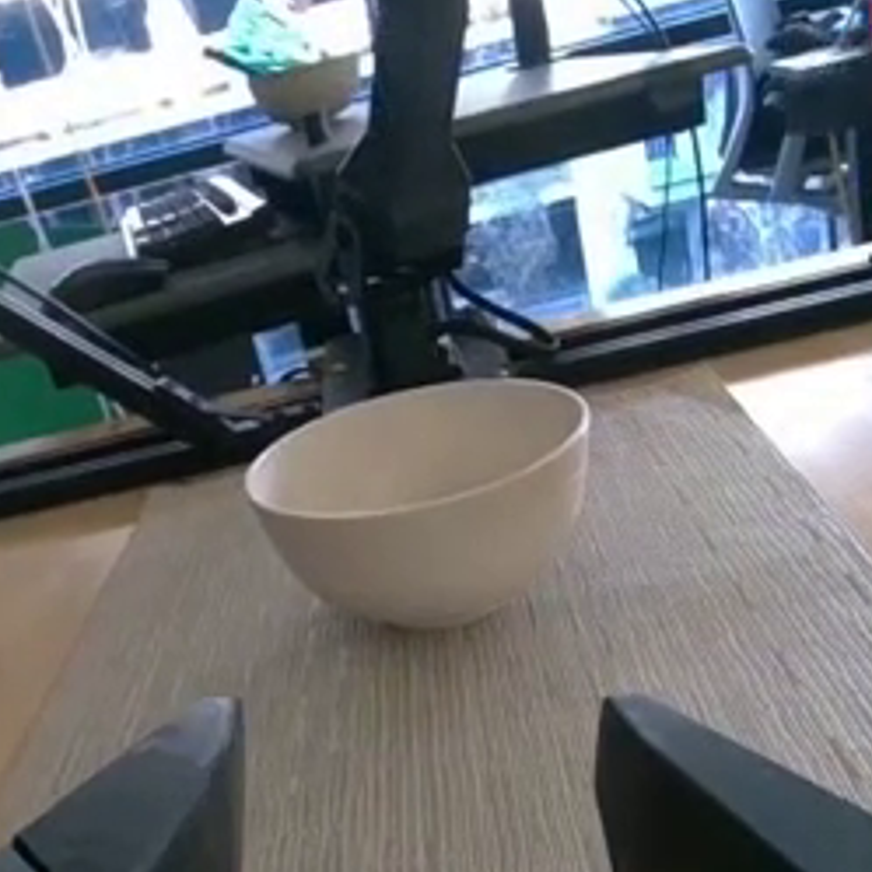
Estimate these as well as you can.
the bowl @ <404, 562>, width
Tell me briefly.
About 0.127 metres across.

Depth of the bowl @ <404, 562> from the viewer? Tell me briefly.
I'd say 0.444 metres.

